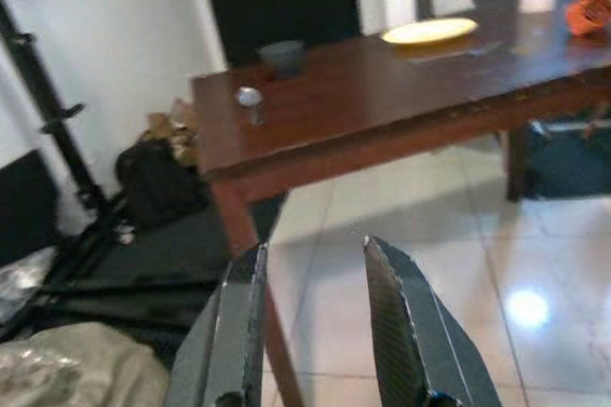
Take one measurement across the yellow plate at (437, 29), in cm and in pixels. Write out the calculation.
Real span ≈ 20.0 cm
Endpoints: (383, 39), (476, 23)
Apparent span = √((476 − 383)² + (39 − 23)²) = 94 px
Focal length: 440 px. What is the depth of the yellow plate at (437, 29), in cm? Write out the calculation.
Distance = focal length × real span ÷ apparent span = 440 × 20.0 ÷ 94 = 93.6 cm
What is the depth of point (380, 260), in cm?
9.7
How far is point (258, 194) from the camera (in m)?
0.594
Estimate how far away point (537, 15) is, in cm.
92.4
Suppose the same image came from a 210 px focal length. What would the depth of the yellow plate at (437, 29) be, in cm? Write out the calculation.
Distance = focal length × real span ÷ apparent span = 210 × 20.0 ÷ 94 = 44.7 cm
